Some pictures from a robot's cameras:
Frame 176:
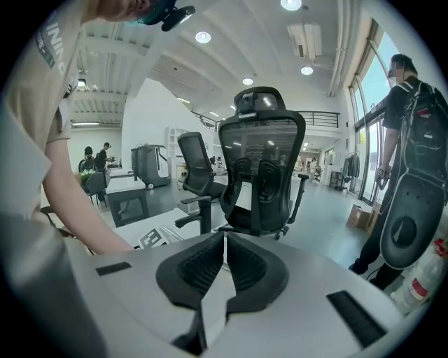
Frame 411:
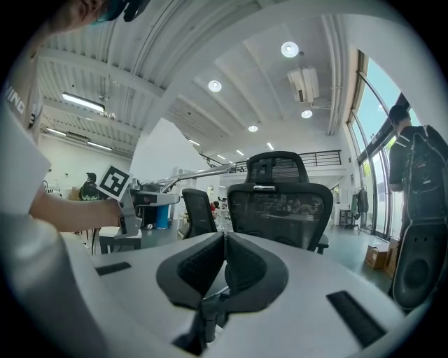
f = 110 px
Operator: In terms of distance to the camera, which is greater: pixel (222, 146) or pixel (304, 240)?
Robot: pixel (222, 146)
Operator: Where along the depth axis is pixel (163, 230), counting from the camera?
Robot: 6.9 ft
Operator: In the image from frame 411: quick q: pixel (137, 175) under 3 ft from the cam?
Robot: nope
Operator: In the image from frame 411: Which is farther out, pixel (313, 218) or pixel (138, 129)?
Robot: pixel (138, 129)
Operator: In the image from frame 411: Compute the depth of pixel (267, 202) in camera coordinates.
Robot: 1.5 ft
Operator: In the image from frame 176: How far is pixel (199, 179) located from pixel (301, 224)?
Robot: 5.3 ft
